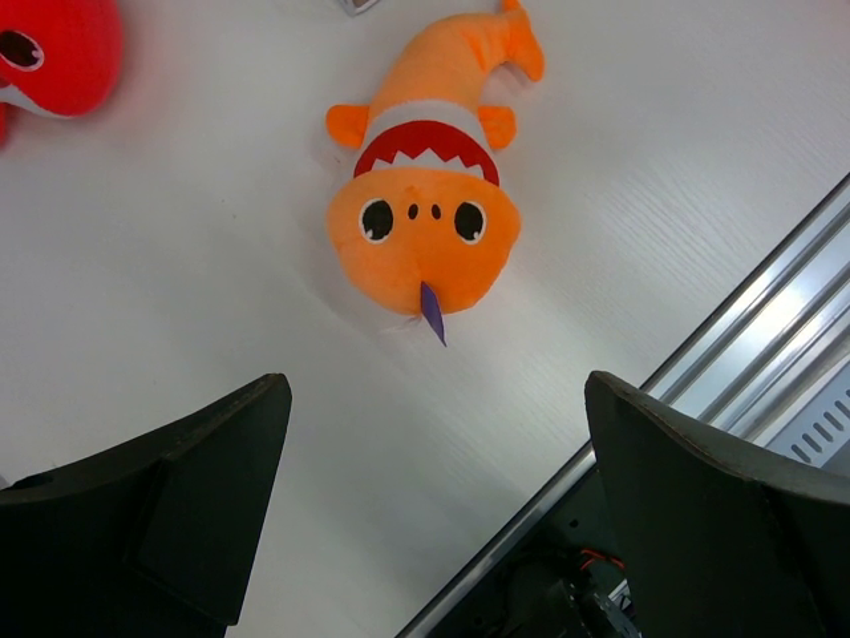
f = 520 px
Is the purple tag beyond where the jaws end up after a 4 centimetres advance along their pointing direction? Yes.
What's the remaining forward stroke to the plush near (423, 222)? 14.1 centimetres.
how much to nudge the hand left or right for the plush near (423, 222) Left 0.7 centimetres.
